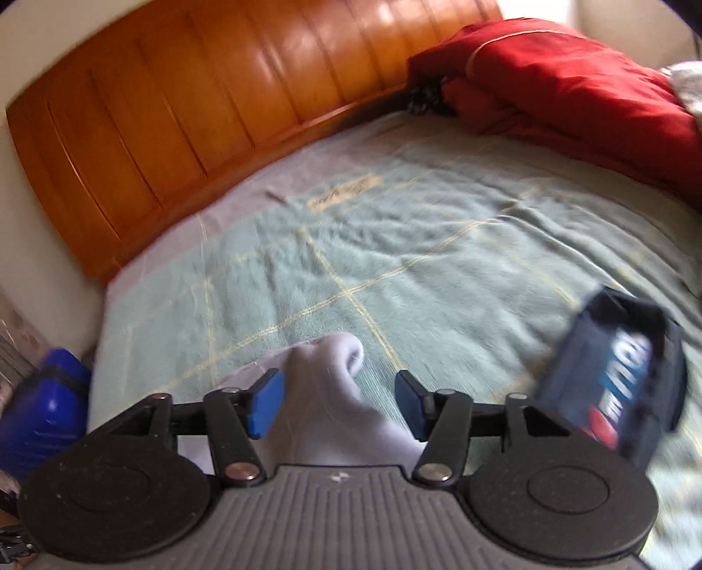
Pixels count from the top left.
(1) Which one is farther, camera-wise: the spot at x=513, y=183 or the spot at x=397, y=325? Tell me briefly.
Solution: The spot at x=513, y=183 is the farther one.
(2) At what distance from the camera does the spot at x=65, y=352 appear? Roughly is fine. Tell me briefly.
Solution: Roughly 530 mm.
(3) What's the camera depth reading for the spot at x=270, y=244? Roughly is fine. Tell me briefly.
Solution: About 431 mm.
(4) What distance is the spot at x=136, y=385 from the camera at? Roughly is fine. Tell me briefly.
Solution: 323 mm.
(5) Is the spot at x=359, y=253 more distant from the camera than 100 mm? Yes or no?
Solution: Yes
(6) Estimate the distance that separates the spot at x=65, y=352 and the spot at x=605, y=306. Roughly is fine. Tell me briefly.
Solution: I get 887 mm.
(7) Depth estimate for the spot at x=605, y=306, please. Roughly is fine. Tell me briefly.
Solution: That's 179 mm.
